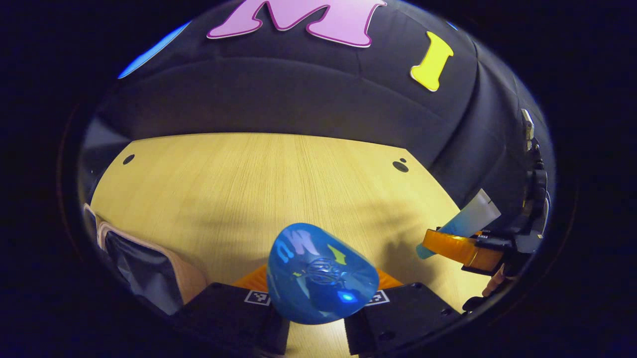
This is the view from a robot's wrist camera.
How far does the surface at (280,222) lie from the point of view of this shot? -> Around 22.4 centimeters.
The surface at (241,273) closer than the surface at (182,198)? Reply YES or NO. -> YES.
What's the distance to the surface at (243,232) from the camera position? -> Around 19.9 centimeters.
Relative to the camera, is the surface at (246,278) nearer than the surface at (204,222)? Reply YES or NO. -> YES.
